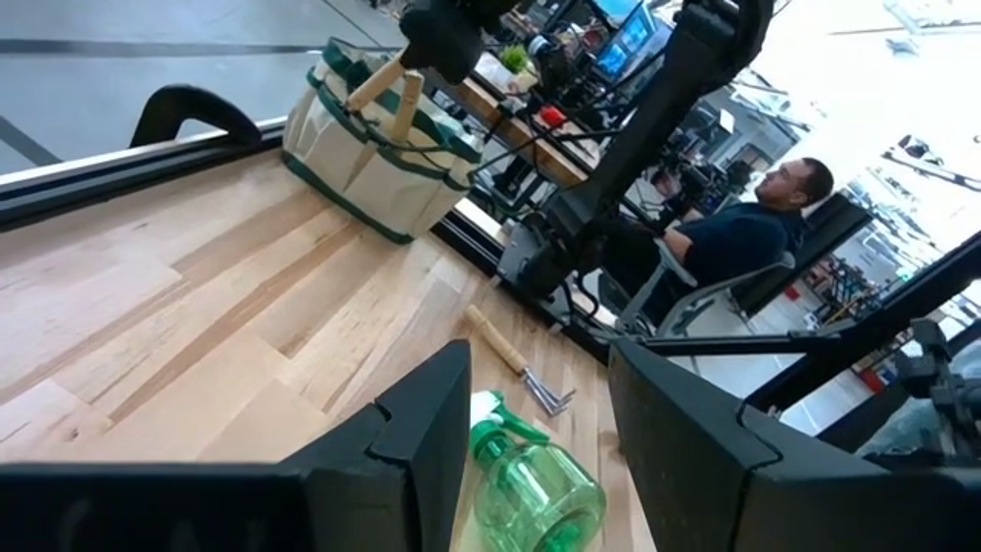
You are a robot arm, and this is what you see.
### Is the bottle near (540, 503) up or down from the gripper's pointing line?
Go down.

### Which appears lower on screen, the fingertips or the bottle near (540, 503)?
In the picture, the bottle near (540, 503) appears lower than the fingertips.

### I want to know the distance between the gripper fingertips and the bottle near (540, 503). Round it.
Something like 26 centimeters.

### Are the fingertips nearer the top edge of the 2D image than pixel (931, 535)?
Yes.

